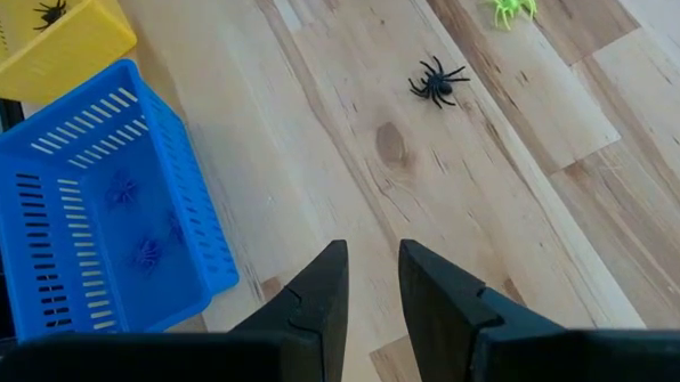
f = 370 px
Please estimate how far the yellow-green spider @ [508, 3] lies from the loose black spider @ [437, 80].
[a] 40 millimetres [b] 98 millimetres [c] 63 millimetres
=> [c] 63 millimetres
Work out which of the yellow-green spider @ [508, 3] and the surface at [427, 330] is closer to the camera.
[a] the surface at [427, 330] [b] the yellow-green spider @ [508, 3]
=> [a] the surface at [427, 330]
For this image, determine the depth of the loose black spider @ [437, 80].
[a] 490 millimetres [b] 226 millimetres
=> [b] 226 millimetres
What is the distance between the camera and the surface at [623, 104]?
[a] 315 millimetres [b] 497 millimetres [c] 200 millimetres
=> [c] 200 millimetres
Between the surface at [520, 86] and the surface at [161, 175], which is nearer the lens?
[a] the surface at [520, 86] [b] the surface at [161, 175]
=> [a] the surface at [520, 86]
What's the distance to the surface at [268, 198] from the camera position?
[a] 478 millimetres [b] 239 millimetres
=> [b] 239 millimetres
